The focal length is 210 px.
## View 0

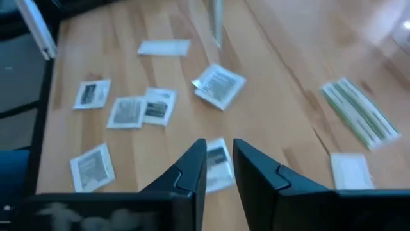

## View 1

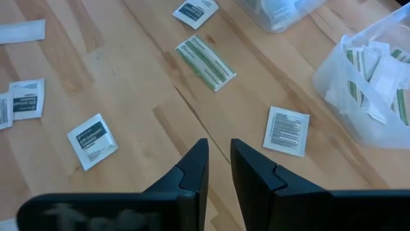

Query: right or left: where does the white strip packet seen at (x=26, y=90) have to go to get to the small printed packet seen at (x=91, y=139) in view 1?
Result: Right
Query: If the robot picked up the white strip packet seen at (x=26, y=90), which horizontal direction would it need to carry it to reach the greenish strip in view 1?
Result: Right
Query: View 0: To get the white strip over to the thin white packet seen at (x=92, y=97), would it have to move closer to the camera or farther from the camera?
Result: Farther
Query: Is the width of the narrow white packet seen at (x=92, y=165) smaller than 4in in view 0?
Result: Yes
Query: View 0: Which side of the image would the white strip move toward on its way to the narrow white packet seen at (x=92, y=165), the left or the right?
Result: Left
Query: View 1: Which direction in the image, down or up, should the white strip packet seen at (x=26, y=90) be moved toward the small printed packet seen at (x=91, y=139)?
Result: Down
